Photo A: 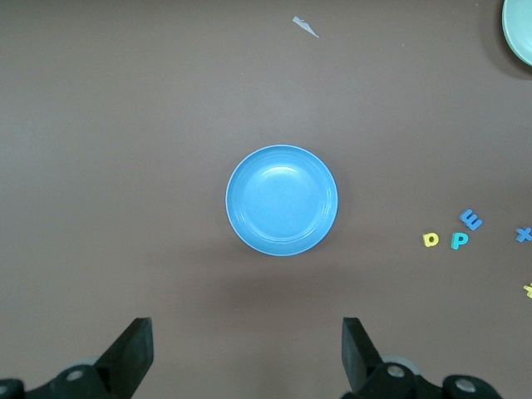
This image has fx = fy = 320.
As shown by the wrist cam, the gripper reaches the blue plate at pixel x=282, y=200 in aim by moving up.
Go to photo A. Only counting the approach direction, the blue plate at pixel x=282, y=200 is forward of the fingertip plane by 16.7 in.
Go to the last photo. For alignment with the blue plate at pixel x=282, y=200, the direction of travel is right.
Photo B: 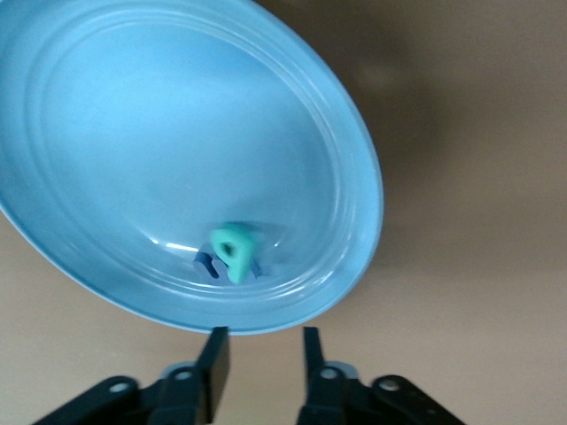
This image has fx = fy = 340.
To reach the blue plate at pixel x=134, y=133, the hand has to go left.
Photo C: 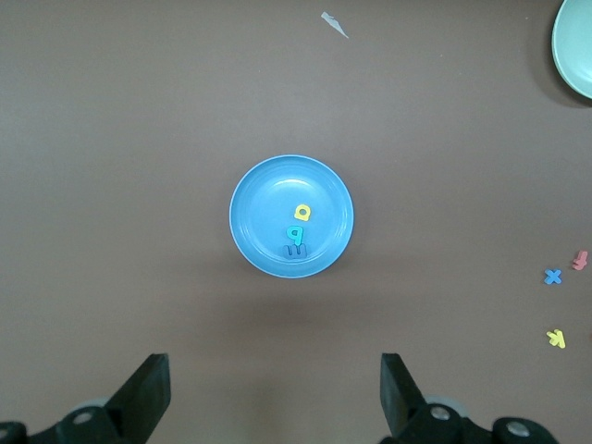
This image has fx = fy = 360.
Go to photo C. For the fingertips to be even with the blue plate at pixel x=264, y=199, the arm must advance 16.7 in.
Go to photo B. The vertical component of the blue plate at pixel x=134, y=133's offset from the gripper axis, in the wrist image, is 4.0 in up.
